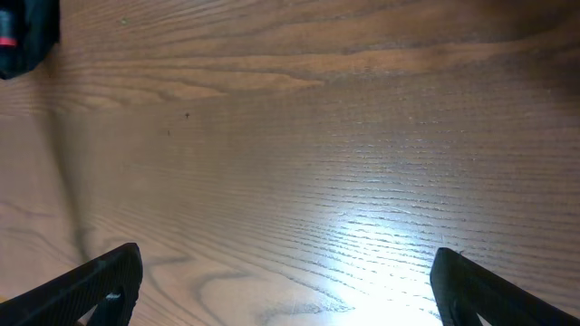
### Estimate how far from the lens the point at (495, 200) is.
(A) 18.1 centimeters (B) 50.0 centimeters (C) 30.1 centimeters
(A)

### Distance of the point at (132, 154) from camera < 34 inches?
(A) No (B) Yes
(B)

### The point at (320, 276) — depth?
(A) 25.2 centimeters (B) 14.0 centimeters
(A)

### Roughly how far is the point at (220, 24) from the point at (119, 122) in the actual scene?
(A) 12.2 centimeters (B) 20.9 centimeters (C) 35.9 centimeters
(B)

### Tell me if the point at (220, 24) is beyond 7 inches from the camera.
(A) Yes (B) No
(A)

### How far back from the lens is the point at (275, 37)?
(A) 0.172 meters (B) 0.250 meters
(B)

